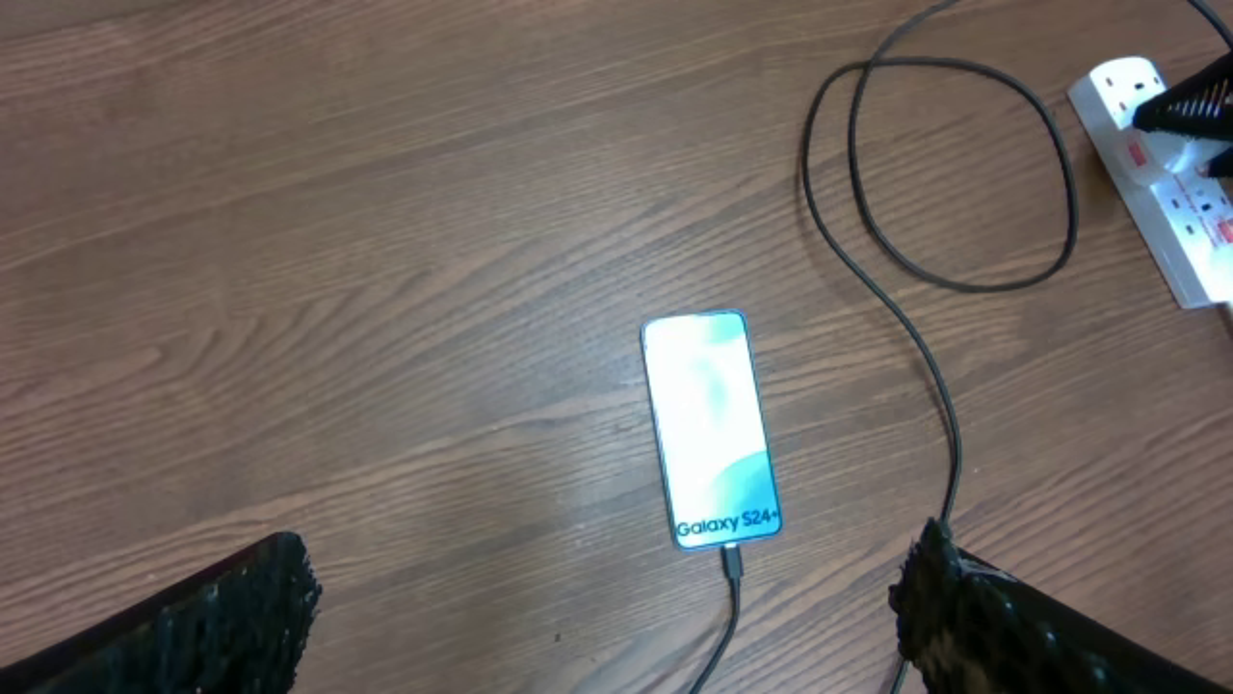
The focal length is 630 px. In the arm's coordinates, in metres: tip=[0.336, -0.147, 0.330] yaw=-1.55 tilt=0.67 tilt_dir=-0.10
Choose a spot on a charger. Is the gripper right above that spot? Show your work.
Charger: pixel (954, 453)
Going straight down, the gripper lands at: (565, 501)
Gap right in the picture ≈ 0.282 m
Gap up in the picture ≈ 0.035 m
Picture right, in the arm's axes = (cos(yaw), sin(yaw)) = (cos(-1.55), sin(-1.55)) = (0.021, -1.000)
Picture up, in the arm's axes = (-sin(yaw), cos(yaw)) = (1.000, 0.021)
Move = gap right · picture right + gap up · picture up = 0.282 · (0.021, -1.000) + 0.035 · (1.000, 0.021) = (0.041, -0.281) m
New position = tip + move = (0.336, -0.147) + (0.041, -0.281) = (0.377, -0.428) m
Length of the move = √(0.041² + (-0.281)²) = 0.284 m
Lined up (within 0.02 m)? 0.284 ≥ 0.02, so no
